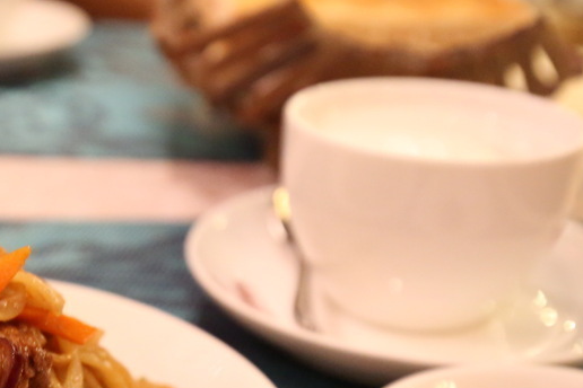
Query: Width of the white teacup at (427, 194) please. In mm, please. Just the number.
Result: 97
